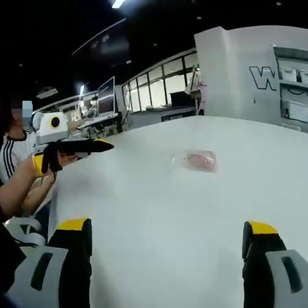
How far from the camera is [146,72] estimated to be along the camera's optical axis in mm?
4476

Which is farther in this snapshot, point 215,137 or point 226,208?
point 215,137

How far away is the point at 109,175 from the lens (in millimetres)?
346

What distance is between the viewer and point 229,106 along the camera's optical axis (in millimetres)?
2279

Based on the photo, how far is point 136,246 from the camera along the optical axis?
14.4 cm

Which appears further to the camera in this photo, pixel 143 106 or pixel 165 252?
pixel 143 106

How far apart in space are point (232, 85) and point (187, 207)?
277.8cm

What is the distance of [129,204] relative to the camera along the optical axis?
0.23 m

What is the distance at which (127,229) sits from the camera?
17.2 cm

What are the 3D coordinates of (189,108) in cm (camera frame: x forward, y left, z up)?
(266.0, -73.3, 95.5)

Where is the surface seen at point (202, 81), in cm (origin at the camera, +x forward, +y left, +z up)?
(239.1, -97.1, 151.0)

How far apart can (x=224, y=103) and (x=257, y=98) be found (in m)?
0.71

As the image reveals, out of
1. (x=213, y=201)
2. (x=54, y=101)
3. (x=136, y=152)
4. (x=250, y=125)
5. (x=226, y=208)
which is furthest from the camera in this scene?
(x=54, y=101)

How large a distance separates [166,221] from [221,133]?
1.742 feet

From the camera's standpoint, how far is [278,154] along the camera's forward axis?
299mm

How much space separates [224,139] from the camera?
48.8cm

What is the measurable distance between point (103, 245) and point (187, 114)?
2.81 metres
